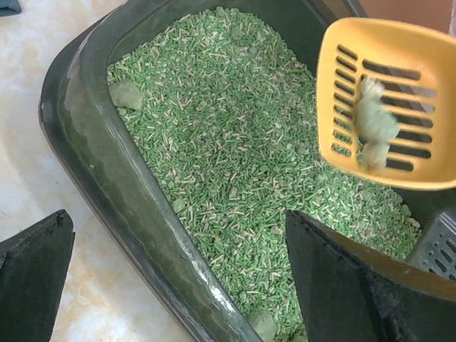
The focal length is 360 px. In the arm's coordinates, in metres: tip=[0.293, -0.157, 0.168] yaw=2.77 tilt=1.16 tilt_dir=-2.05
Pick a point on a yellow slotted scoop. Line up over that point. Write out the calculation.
Yellow slotted scoop: pixel (420, 64)
Going straight down, the gripper lands at: (150, 237)
Gap right in the picture ≈ 0.175 m
Gap up in the picture ≈ 0.116 m
Picture right, in the arm's axes = (cos(yaw), sin(yaw)) = (cos(2.77), sin(2.77)) = (-0.932, 0.363)
Picture up, in the arm's axes = (-sin(yaw), cos(yaw)) = (-0.363, -0.932)
Move = gap right · picture right + gap up · picture up = 0.175 · (-0.932, 0.363) + 0.116 · (-0.363, -0.932) = (-0.205, -0.045) m
Target = tip + move = (0.293, -0.157) + (-0.205, -0.045) = (0.088, -0.202) m
Length of the move = √((-0.205)² + (-0.045)²) = 0.210 m
Lined up before the move (within 0.02 m)? 0.210 ≥ 0.02, so no
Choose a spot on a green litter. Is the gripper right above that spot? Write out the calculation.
Green litter: pixel (222, 129)
Going straight down, the gripper lands at: (150, 237)
Gap right in the picture ≈ 0.070 m
Gap up in the picture ≈ 0.099 m
Picture right, in the arm's axes = (cos(yaw), sin(yaw)) = (cos(2.77), sin(2.77)) = (-0.932, 0.363)
Picture up, in the arm's axes = (-sin(yaw), cos(yaw)) = (-0.363, -0.932)
Move = gap right · picture right + gap up · picture up = 0.070 · (-0.932, 0.363) + 0.099 · (-0.363, -0.932) = (-0.101, -0.067) m
Target = tip + move = (0.293, -0.157) + (-0.101, -0.067) = (0.192, -0.224) m
Length of the move = √((-0.101)² + (-0.067)²) = 0.121 m
Lined up (within 0.02 m)? 0.121 ≥ 0.02, so no
